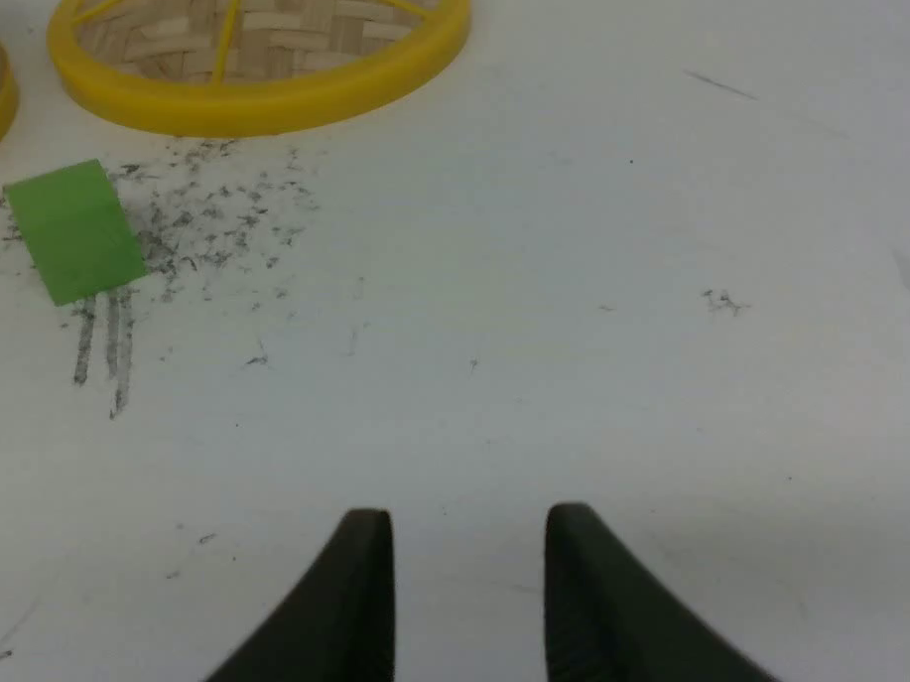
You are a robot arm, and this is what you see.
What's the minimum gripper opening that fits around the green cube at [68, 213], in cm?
3.5 centimetres
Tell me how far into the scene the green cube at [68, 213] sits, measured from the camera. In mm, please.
316 millimetres
